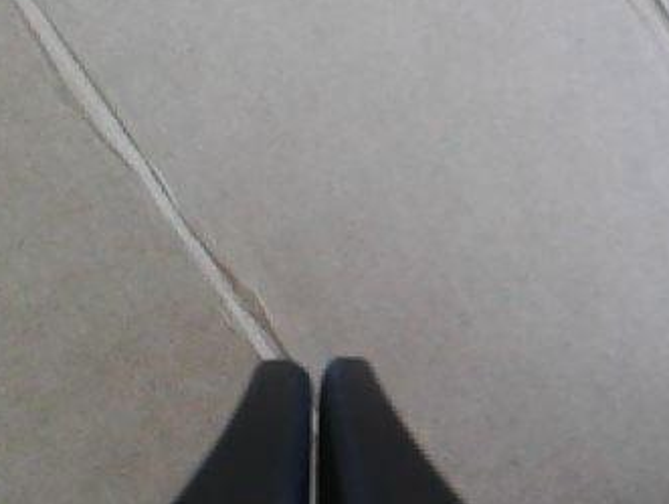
- What's the range from the camera to the spot at pixel 188,81 (millimeters)?
= 201
- What's the z-distance of the spot at pixel 413,140 from the camera (millimeters)?
= 199
- I'd like the distance from the camera to the spot at pixel 453,79. (in millimeters)
= 197
- Depth of the spot at pixel 583,65 from the viewer (millimeters)?
= 194
- Need depth of the spot at pixel 437,45 from the camera. (in millimeters)
= 196
